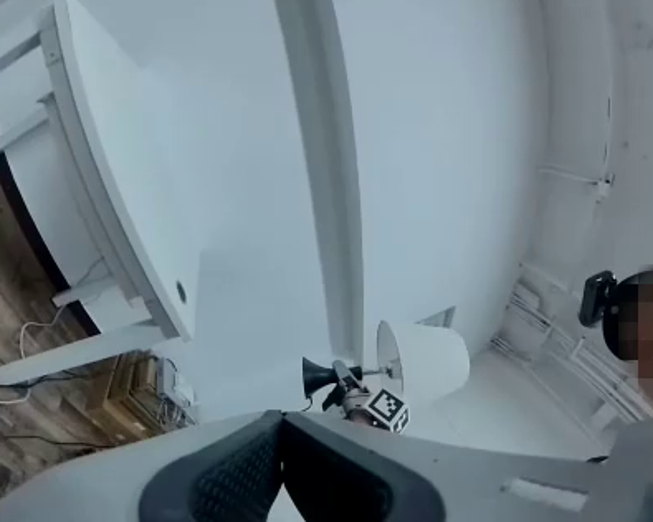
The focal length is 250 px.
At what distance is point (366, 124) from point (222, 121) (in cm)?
53.7

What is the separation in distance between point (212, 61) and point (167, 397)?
4.703ft

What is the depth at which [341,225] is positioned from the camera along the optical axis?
120.9 cm

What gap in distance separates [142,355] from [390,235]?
1343 millimetres

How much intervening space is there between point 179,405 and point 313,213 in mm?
1139

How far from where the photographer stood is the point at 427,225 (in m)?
1.263

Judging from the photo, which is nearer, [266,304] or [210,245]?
[210,245]

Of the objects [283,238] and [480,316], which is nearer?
[283,238]

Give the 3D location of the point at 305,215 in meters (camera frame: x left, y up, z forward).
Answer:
(0.093, 0.204, 1.118)

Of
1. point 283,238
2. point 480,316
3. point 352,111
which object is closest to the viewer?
point 352,111

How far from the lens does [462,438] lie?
1.648 m

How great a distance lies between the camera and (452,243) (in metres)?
1.399

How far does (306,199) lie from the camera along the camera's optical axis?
3.589 feet

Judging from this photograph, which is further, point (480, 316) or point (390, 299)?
point (480, 316)

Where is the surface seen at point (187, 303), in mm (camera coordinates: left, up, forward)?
(356, -105, 575)

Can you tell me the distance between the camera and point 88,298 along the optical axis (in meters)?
0.810

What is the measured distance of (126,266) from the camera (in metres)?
0.403

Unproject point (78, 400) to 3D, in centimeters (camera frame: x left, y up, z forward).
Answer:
(104.7, -59.1, 64.9)

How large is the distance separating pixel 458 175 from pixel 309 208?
0.783 metres

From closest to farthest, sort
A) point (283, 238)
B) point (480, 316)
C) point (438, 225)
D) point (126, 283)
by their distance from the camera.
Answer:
point (126, 283) → point (283, 238) → point (438, 225) → point (480, 316)

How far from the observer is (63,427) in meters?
0.508

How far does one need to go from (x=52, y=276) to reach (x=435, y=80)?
1.899 metres

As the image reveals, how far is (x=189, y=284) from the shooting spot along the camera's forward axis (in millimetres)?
652
